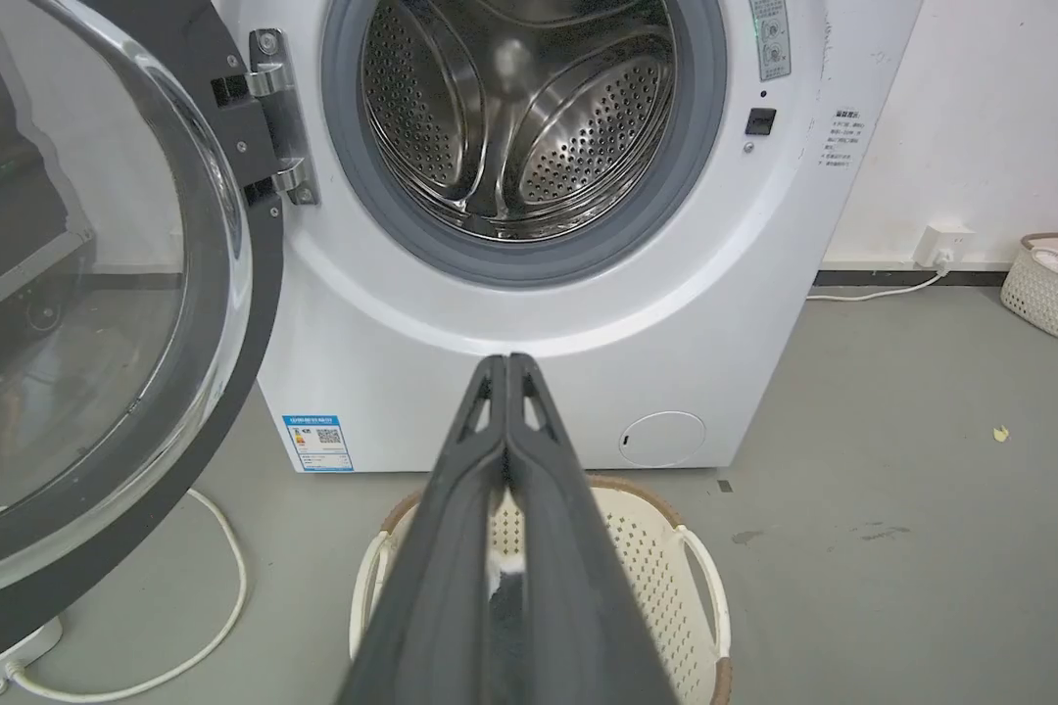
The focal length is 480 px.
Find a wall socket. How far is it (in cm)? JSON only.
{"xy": [948, 238], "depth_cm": 101.6}
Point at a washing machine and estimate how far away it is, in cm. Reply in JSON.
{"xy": [316, 197], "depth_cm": 44.1}
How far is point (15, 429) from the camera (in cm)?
27.7
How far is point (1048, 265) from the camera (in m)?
0.952
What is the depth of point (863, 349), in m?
0.937
